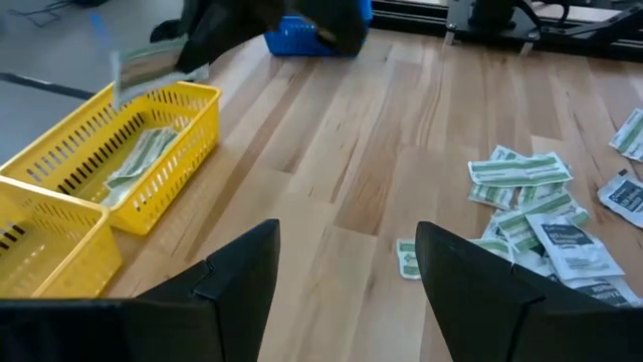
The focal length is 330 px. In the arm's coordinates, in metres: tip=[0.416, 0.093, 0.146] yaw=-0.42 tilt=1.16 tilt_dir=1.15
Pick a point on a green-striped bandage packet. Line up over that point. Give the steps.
Green-striped bandage packet: at (539, 170)
Spot straight below the gripper: below the picture
Gap right in the picture ≈ 0.196 m
Gap up in the picture ≈ 0.170 m
Picture right, in the arm's axes = (cos(yaw), sin(yaw)) = (cos(-0.42), sin(-0.42)) = (0.913, -0.408)
Picture up, in the arm's axes = (-sin(yaw), cos(yaw)) = (0.408, 0.913)
Move = gap right * picture right + gap up * picture up = 0.196 * (0.913, -0.408) + 0.170 * (0.408, 0.913) = (0.248, 0.075) m
New position = tip + move = (0.416, 0.093) + (0.248, 0.075) = (0.664, 0.168) m
Distance to move = sqrt(0.248^2 + 0.075^2) = 0.259 m
Already lined up (within 0.02 m)? 0.259 >= 0.02, so no
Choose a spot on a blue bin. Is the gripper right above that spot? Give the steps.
Blue bin: at (293, 40)
Spot straight below the gripper: below the picture
Gap right in the picture ≈ -0.053 m
Gap up in the picture ≈ 0.390 m
Picture right, in the arm's axes = (cos(yaw), sin(yaw)) = (cos(-0.42), sin(-0.42)) = (0.913, -0.408)
Picture up, in the arm's axes = (-sin(yaw), cos(yaw)) = (0.408, 0.913)
Move = gap right * picture right + gap up * picture up = -0.053 * (0.913, -0.408) + 0.390 * (0.408, 0.913) = (0.111, 0.378) m
New position = tip + move = (0.416, 0.093) + (0.111, 0.378) = (0.527, 0.471) m
Distance to move = sqrt(0.111^2 + 0.378^2) = 0.394 m
Lined up (within 0.02 m)? 0.394 >= 0.02, so no
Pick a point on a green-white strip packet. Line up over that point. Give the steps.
Green-white strip packet: at (494, 196)
Spot straight below the gripper: below the picture
Gap right in the picture ≈ 0.142 m
Gap up in the picture ≈ 0.138 m
Picture right, in the arm's axes = (cos(yaw), sin(yaw)) = (cos(-0.42), sin(-0.42)) = (0.913, -0.408)
Picture up, in the arm's axes = (-sin(yaw), cos(yaw)) = (0.408, 0.913)
Move = gap right * picture right + gap up * picture up = 0.142 * (0.913, -0.408) + 0.138 * (0.408, 0.913) = (0.186, 0.068) m
New position = tip + move = (0.416, 0.093) + (0.186, 0.068) = (0.602, 0.161) m
Distance to move = sqrt(0.186^2 + 0.068^2) = 0.198 m
Already lined up (within 0.02 m)? 0.198 >= 0.02, so no
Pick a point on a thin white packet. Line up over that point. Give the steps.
Thin white packet: at (581, 257)
Spot straight below the gripper: below the picture
Gap right in the picture ≈ 0.184 m
Gap up in the picture ≈ 0.073 m
Picture right, in the arm's axes = (cos(yaw), sin(yaw)) = (cos(-0.42), sin(-0.42)) = (0.913, -0.408)
Picture up, in the arm's axes = (-sin(yaw), cos(yaw)) = (0.408, 0.913)
Move = gap right * picture right + gap up * picture up = 0.184 * (0.913, -0.408) + 0.073 * (0.408, 0.913) = (0.198, -0.008) m
New position = tip + move = (0.416, 0.093) + (0.198, -0.008) = (0.614, 0.085) m
Distance to move = sqrt(0.198^2 + (-0.008)^2) = 0.198 m
Already lined up (within 0.02 m)? 0.198 >= 0.02, so no
